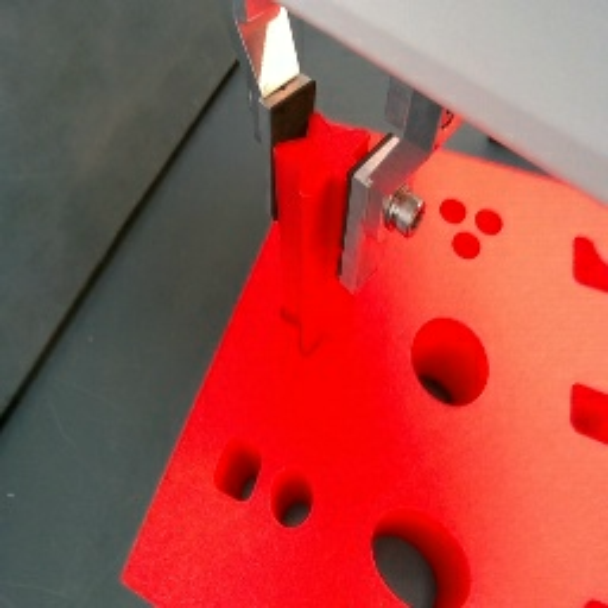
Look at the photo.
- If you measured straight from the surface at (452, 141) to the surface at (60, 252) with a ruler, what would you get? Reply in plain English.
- ~0.304m
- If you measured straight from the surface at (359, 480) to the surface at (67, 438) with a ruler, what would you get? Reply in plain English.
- ~0.174m
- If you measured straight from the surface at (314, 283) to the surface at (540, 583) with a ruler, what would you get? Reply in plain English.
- ~0.118m
